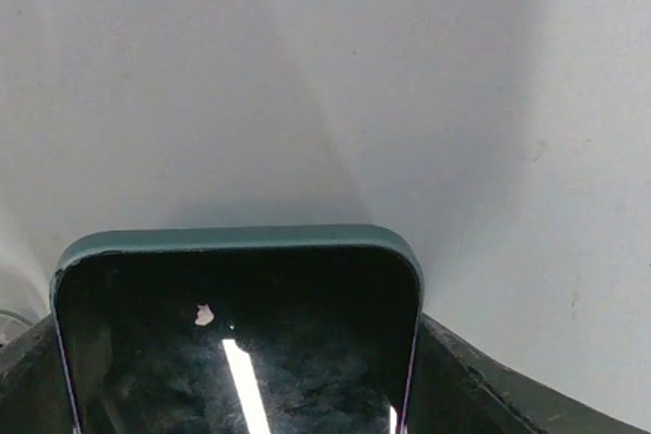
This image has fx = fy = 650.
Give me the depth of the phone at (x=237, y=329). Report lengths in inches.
5.2
